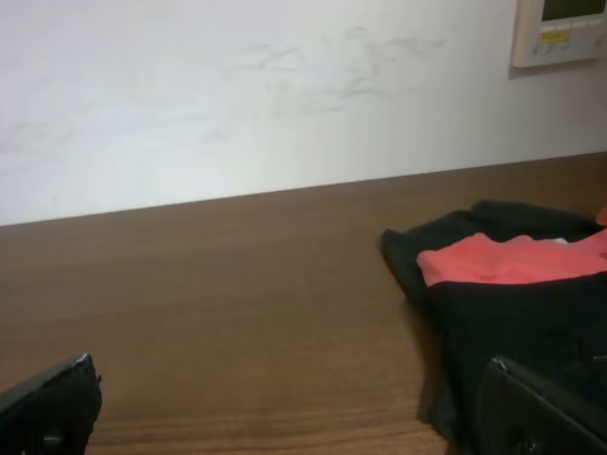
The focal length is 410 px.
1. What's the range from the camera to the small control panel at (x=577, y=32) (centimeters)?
57.3 cm
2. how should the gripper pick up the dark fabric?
Pinch a raised fold and lift slowly, since it's soft and the red fabric may come up with it.
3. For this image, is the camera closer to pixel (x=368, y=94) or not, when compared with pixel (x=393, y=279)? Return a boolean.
false
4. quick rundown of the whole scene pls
A brown wood-look surface runs up to a white wall with some grey scuff marks. Dark and coral-red fabric is bunched up at the right, and part of a pale panel with a screen shows at the top right. Two dark gripper fingers poke in at the bottom corners.
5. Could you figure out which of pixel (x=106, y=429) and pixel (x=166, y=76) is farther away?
pixel (x=166, y=76)
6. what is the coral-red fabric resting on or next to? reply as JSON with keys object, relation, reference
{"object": "coral-red fabric", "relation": "next to", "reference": "dark fabric"}
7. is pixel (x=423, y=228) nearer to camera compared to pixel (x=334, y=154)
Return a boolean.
true
